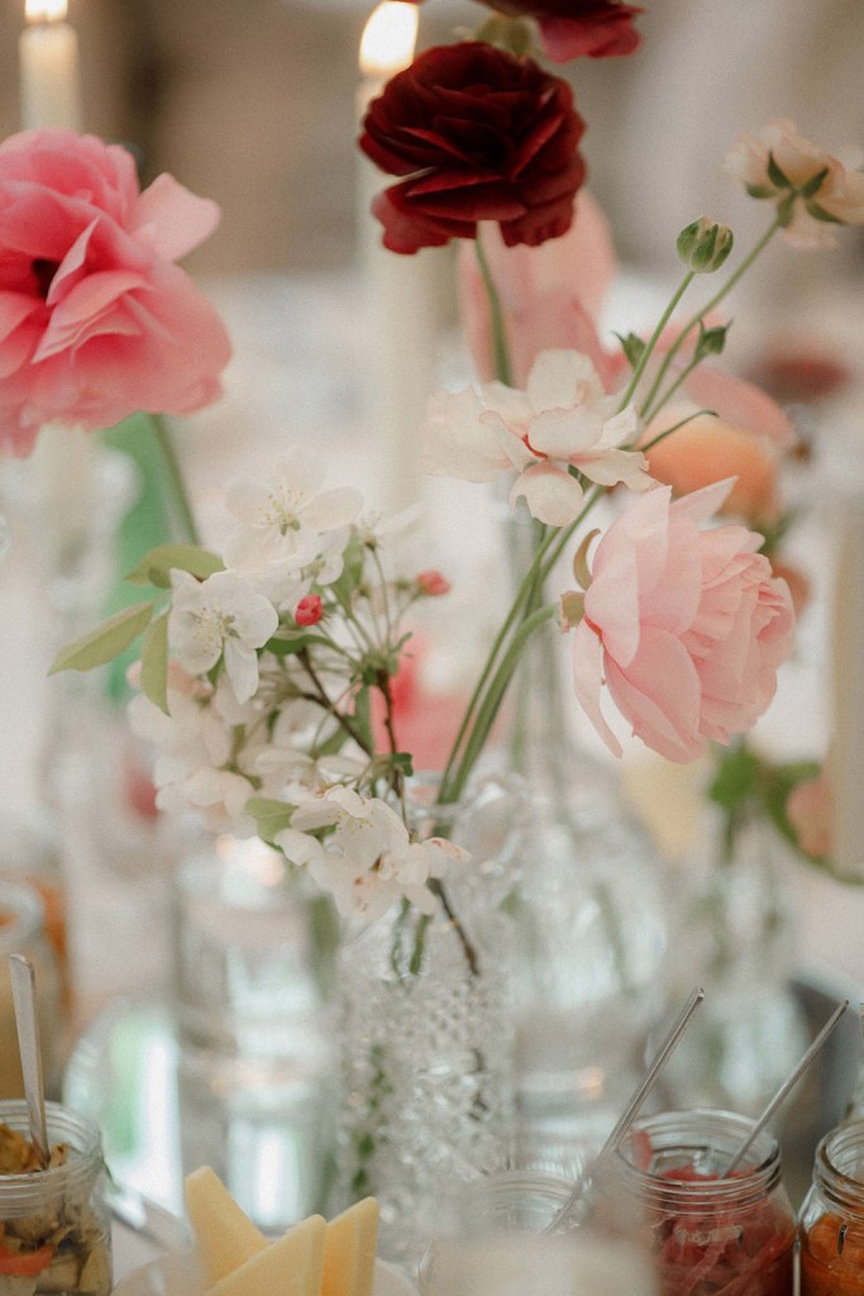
What's the camera depth reading for the white flower cluster seen at <290, 690> in cm? 68.8
distance camera the cheese wedge seen at <219, 1227>
Report lengths in cm. 65.1
Please report how much more distance separates the camera from the clear glass vase seen at <578, 910> than from the blush pink ranunculus seen at <681, 625>. Report lengths in cm. 27.9
Depth reading at the glass bottle vase seen at <428, 1037> in cm? 75.2
need distance the glass bottle vase seen at <428, 1037> to the clear glass vase seen at <578, 910>
Report lengths in cm. 14.1
